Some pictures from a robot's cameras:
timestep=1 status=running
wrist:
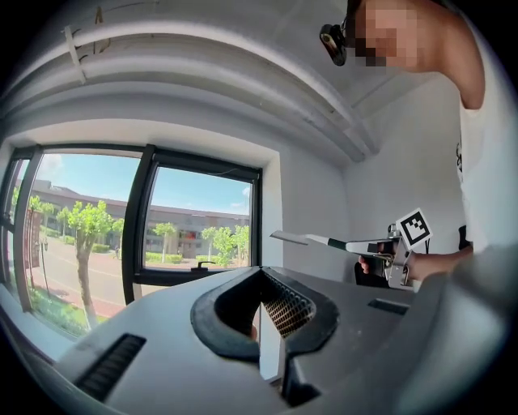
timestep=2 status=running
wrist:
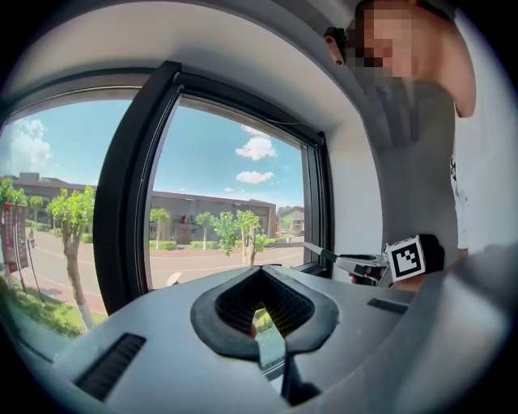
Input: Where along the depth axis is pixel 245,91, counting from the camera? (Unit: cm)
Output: 46.0
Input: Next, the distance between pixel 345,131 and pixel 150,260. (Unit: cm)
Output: 111.2
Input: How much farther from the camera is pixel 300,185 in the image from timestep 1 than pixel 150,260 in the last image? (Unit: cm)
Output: 62.1
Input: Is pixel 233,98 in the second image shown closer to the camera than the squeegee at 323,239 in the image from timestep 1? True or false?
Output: False
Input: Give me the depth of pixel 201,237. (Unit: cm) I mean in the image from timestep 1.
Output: 84.3
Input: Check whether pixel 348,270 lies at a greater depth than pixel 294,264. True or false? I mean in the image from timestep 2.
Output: False
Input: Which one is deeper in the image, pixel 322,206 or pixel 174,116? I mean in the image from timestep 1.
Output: pixel 322,206
